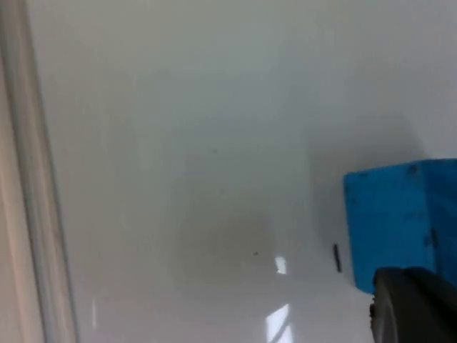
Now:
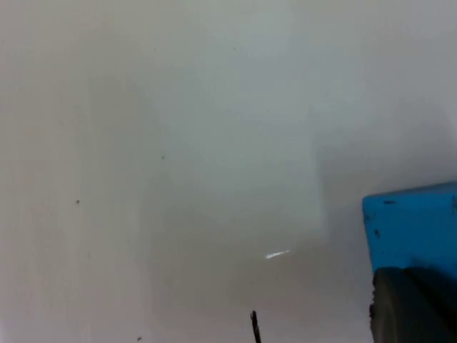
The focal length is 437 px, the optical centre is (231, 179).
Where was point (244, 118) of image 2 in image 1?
[329, 100]
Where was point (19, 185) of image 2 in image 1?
[170, 134]
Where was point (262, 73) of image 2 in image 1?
[343, 68]
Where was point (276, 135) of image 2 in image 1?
[351, 115]
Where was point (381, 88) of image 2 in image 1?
[428, 87]
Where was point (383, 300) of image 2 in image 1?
on the gripper
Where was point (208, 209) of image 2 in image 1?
[300, 165]
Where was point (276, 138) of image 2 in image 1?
[351, 117]
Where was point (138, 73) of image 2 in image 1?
[256, 60]
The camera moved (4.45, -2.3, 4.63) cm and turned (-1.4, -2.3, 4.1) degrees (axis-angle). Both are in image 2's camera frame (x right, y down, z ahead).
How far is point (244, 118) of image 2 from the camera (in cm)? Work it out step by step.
In image 1: (329, 100)
Lens distortion: small
Without the rotation = (329, 100) rotated by (1.4, 2.3, -4.1) degrees = (342, 81)
Parallax in x = 342 - 244 = 98 px
Pixels from centre = 342 - 231 = 111 px
Depth = (focal length * move right - pixels from centre * move ahead) / parallax = (437 * 4.45 - 111 * 4.63) / 98 = (1944.65 - 513.93) / 98 = 1430.72 / 98 = 14.6 cm
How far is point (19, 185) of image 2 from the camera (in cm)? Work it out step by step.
In image 1: (170, 134)
Lens distortion: small
Without the rotation = (170, 134) rotated by (1.4, 2.3, -4.1) degrees = (184, 127)
Parallax in x = 184 - 19 = 165 px
Pixels from centre = 184 - 231 = -47 px
Depth = (focal length * move right - pixels from centre * move ahead) / parallax = (437 * 4.45 - (-47) * 4.63) / 165 = (1944.65 - (-217.61)) / 165 = 2162.26 / 165 = 13.1 cm
